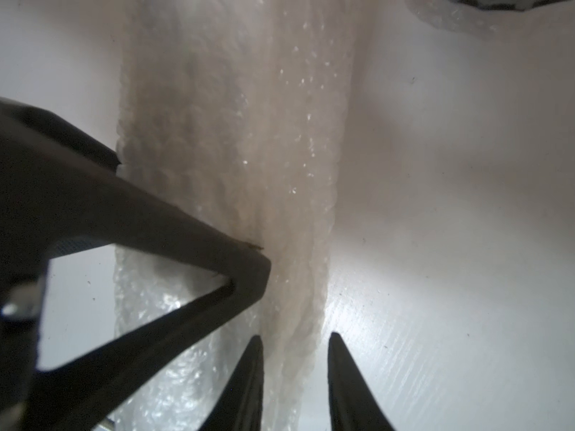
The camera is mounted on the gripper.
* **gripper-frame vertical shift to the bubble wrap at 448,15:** 121 mm up.
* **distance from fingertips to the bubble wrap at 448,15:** 189 mm.
